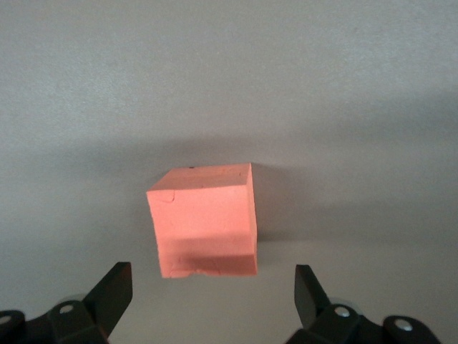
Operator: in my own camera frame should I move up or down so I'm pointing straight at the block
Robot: Up, in the camera frame.
